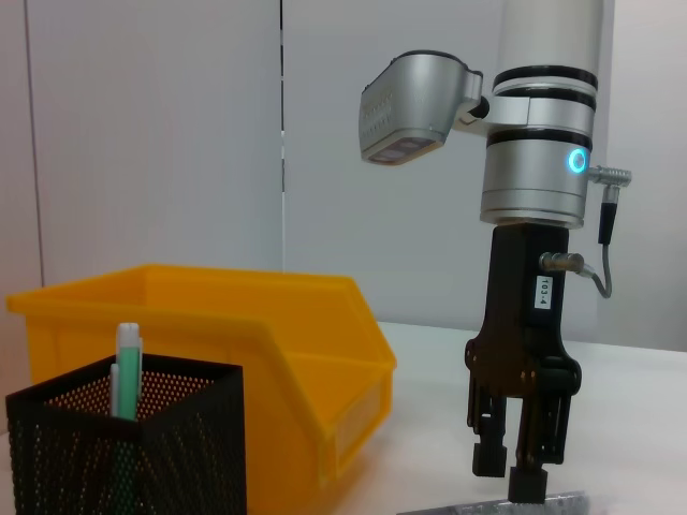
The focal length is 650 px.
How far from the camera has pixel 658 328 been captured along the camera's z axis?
2242 mm

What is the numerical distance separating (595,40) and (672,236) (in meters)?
2.116

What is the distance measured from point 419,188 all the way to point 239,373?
543mm

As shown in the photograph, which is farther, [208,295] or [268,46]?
[268,46]

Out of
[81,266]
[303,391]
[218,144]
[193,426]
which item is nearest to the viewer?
[193,426]

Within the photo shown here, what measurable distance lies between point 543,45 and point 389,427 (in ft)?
0.993

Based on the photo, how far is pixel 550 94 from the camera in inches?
12.64

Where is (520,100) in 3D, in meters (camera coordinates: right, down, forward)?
(0.091, -0.079, 0.325)

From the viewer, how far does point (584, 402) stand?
0.556m

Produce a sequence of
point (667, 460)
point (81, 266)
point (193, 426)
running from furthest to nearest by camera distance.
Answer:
1. point (81, 266)
2. point (667, 460)
3. point (193, 426)

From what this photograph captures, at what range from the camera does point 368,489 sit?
16.10 inches

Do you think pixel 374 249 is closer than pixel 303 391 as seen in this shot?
No

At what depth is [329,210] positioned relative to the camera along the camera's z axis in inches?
33.23

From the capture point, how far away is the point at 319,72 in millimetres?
827

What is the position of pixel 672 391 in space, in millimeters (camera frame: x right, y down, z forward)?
(296, 115, 581)

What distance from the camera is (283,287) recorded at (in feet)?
1.581

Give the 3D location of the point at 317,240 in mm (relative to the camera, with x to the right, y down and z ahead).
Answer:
(-25, -25, 855)

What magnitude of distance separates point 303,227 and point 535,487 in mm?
568

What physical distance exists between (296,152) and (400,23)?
0.203 meters

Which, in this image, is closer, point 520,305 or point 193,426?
point 193,426

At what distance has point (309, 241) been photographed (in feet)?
2.816

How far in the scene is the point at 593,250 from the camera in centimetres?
75.3

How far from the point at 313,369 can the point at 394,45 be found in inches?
18.53
